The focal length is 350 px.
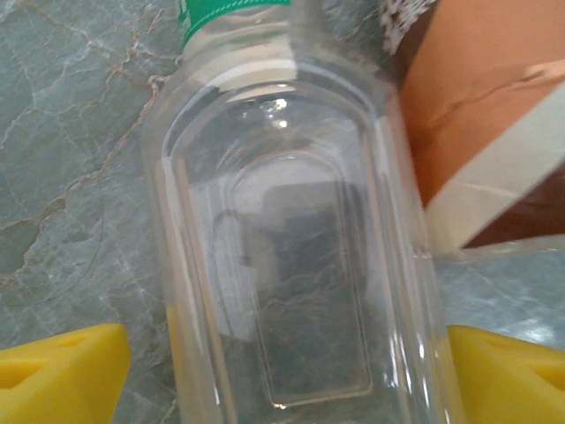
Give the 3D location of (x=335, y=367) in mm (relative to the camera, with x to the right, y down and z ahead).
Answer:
(19, 51, 115)

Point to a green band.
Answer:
(229, 7)

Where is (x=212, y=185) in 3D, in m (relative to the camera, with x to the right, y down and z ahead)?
(-0.023, -0.009, 0.119)

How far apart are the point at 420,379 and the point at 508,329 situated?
0.109 ft

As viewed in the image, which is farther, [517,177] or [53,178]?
[53,178]

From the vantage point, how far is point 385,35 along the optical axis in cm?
9.7

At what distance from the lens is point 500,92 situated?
65 millimetres

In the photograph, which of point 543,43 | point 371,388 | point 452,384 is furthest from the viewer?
point 371,388

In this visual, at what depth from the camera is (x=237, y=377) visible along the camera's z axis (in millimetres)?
116

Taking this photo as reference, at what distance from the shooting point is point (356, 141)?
11.2 cm

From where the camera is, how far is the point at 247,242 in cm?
12.0

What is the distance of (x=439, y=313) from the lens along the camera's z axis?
0.371 ft

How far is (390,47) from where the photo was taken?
93 millimetres

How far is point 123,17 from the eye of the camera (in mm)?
129

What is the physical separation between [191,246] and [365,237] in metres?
0.060

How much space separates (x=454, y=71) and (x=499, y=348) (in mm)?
61

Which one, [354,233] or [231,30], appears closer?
[231,30]

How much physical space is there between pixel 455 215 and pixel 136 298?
10.4cm

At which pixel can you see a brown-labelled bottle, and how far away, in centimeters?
(477, 97), 6.8 centimeters
